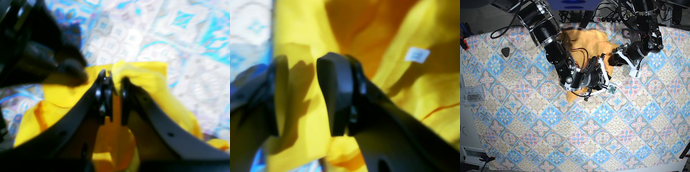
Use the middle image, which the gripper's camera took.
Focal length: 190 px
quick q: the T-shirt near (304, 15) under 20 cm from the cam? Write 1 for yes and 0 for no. 1
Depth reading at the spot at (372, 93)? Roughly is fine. 9 cm
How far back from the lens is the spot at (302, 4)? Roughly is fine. 13 cm
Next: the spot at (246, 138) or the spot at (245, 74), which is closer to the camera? the spot at (246, 138)
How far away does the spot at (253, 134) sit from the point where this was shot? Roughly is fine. 8 cm
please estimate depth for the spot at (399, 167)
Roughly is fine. 7 cm
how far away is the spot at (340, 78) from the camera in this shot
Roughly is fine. 9 cm
